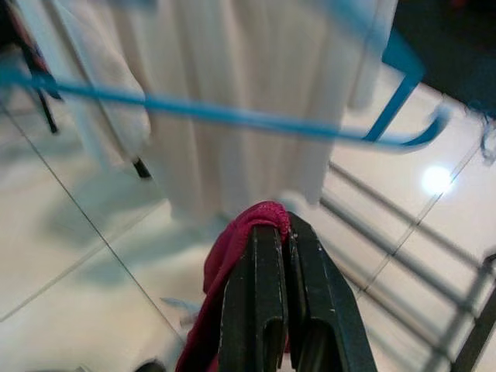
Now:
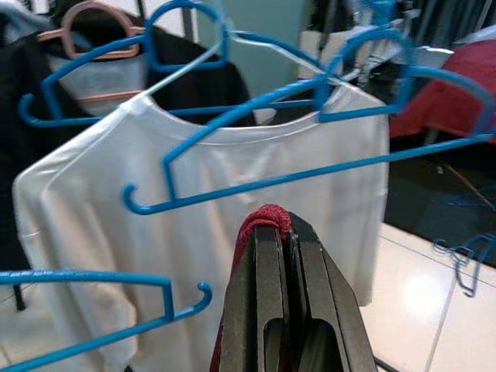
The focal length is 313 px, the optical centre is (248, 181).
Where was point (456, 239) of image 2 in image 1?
[494, 102]
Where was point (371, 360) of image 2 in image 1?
on the gripper
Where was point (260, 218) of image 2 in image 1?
on the gripper
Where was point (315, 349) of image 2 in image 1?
on the gripper
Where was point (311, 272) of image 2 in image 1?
on the gripper
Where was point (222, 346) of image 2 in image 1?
on the gripper
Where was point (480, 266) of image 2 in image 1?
out of view
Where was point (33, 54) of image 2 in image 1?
out of view
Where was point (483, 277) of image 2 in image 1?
out of view
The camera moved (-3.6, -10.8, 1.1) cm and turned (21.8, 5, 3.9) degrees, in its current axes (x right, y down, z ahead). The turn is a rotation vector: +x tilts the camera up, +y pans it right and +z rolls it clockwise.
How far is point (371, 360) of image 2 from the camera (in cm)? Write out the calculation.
Match in image 1: it moves with the camera, so can't triangulate
Estimated depth ~ 6.2 cm
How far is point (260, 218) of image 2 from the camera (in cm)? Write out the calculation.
Match in image 1: it moves with the camera, so can't triangulate
Estimated depth ~ 9.7 cm
